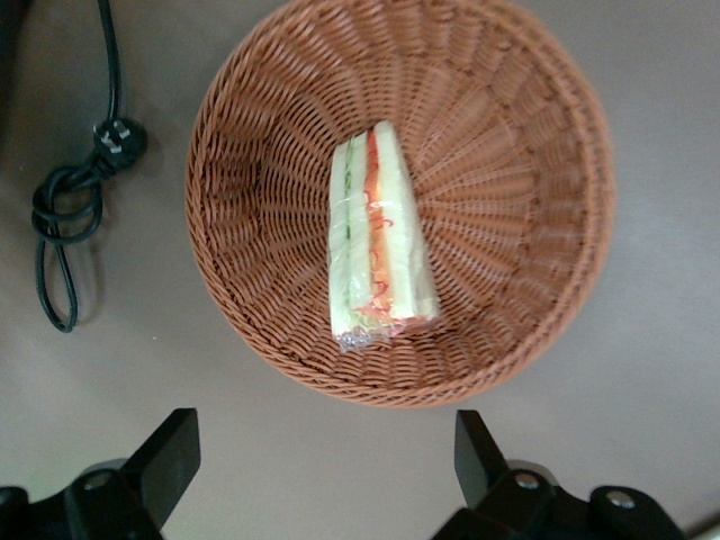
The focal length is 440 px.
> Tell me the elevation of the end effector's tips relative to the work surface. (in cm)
20.9 centimetres
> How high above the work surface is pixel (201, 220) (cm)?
5.2 centimetres
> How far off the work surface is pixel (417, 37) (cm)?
2.1 centimetres
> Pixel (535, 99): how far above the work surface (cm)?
3.3 centimetres
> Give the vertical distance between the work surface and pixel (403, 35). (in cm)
2.1 centimetres
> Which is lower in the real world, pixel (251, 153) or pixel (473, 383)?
pixel (251, 153)
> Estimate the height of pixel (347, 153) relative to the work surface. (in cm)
3.4 centimetres
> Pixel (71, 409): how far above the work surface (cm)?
0.0 centimetres
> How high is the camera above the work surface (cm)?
34.9 centimetres
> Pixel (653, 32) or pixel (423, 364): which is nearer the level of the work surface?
pixel (653, 32)
